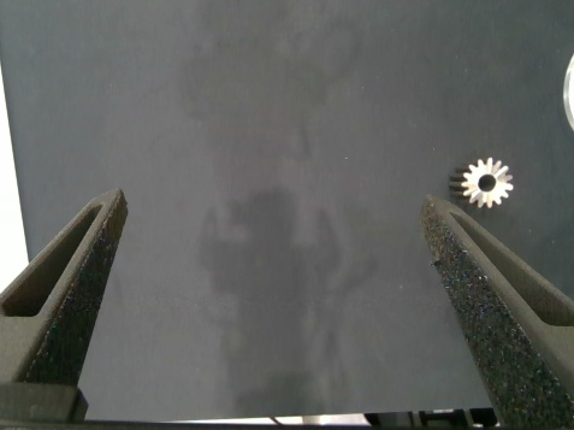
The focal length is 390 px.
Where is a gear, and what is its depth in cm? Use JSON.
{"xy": [479, 182], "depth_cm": 34.5}
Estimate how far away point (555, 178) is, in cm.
35.2
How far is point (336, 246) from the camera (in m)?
0.37
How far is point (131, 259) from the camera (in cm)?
39.1
